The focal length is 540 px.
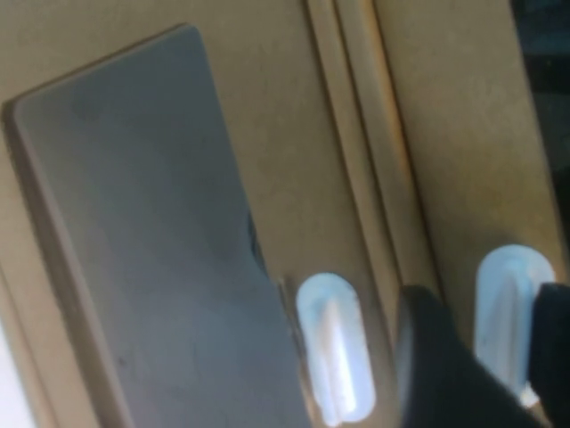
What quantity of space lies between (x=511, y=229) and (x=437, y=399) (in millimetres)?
60

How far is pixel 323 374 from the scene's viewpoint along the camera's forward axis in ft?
0.433

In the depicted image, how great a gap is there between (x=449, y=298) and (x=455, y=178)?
2.8 centimetres

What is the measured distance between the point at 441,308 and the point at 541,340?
2.9 cm

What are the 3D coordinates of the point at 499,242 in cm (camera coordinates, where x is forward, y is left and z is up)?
(11.9, -4.9, -0.5)

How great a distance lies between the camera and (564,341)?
10.4 centimetres

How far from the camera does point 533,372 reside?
116 mm

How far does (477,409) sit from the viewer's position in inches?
2.67

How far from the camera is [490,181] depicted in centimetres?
11.7

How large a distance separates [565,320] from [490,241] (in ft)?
0.075

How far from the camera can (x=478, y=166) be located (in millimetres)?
117

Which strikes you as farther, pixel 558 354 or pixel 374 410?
pixel 374 410

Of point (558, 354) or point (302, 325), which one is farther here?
point (302, 325)

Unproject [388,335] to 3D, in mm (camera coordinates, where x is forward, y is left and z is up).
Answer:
(129, -26, -28)

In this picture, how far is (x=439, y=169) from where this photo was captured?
119mm

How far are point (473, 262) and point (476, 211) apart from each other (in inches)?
0.46

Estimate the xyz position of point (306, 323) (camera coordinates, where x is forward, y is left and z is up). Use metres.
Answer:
(0.130, -0.007, -0.025)

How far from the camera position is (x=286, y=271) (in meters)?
0.132

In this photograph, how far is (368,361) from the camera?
13.1 cm
